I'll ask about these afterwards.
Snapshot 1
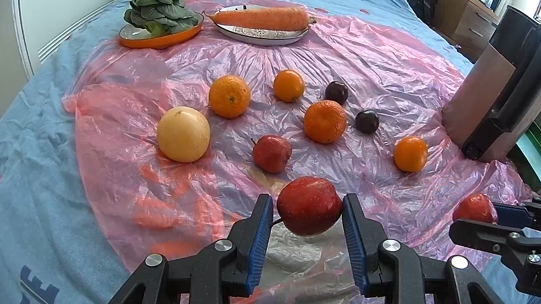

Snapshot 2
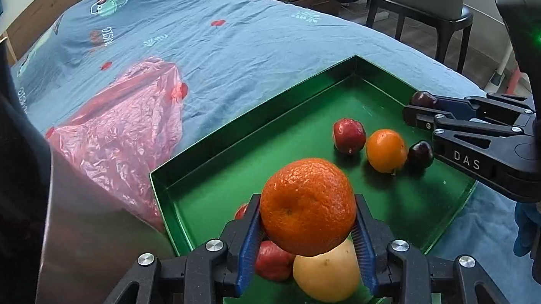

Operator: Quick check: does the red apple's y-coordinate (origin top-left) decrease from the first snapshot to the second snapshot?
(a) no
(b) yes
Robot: b
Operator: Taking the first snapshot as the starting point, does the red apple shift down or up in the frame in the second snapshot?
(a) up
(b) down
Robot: a
